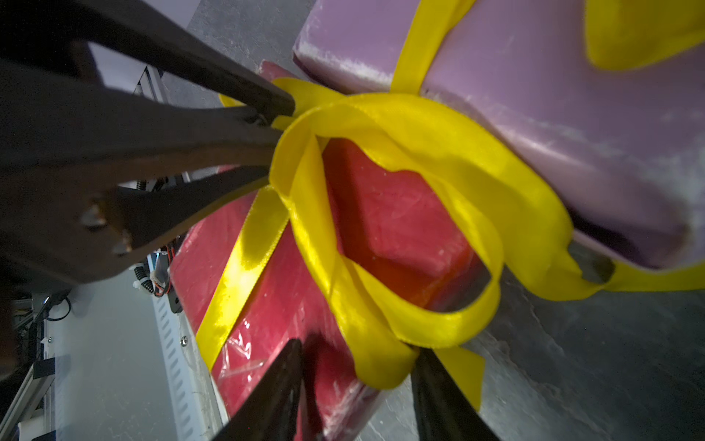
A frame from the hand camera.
The long yellow ribbon at (485, 181): lateral and vertical shift needed to align the TCP in centimeters? Answer in JSON. Count right and down as positive.
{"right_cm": 3.6, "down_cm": -6.5}

distance camera the long yellow ribbon at (485, 181)
Use centimeters. Answer in JSON.
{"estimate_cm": 6.9}

